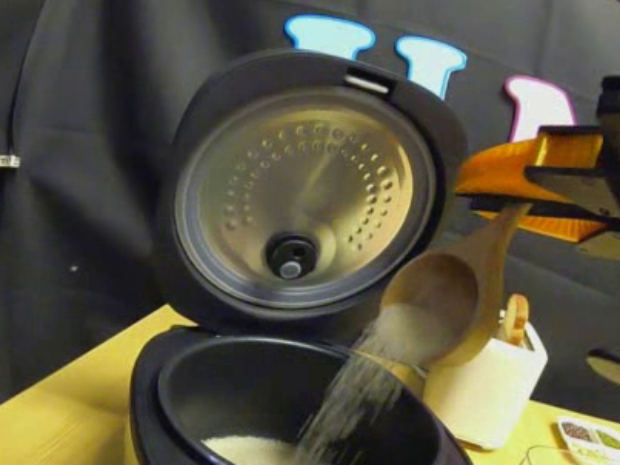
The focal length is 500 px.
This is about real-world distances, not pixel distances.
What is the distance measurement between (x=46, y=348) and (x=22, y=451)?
0.594 metres

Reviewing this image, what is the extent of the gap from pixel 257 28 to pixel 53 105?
0.427m

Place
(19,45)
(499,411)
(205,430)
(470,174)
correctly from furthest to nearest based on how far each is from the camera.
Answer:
(19,45), (499,411), (205,430), (470,174)

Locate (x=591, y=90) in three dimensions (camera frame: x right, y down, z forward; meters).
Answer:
(0.549, -0.334, 0.808)

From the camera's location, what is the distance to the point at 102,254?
88.1cm

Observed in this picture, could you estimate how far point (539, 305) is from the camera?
0.848 meters

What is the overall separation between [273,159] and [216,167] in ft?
0.137

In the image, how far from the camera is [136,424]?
0.244m

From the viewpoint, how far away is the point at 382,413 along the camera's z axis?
373 mm

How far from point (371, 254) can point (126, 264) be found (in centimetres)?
62.3

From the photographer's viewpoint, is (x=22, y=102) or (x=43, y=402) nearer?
(x=43, y=402)

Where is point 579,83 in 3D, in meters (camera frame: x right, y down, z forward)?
(0.523, -0.344, 0.811)

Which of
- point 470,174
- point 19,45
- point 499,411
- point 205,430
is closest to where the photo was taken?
point 470,174

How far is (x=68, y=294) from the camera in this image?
88.2 centimetres

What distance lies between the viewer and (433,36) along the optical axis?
0.834 m

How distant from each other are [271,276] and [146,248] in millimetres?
565

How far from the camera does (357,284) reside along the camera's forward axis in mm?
413

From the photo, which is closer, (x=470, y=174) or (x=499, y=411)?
(x=470, y=174)

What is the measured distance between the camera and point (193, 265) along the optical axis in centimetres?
36.8

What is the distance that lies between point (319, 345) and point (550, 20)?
860 mm

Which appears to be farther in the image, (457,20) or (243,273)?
(457,20)

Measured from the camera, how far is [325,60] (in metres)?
0.307

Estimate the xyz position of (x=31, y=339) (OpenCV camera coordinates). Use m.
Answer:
(-0.553, 0.228, 0.843)
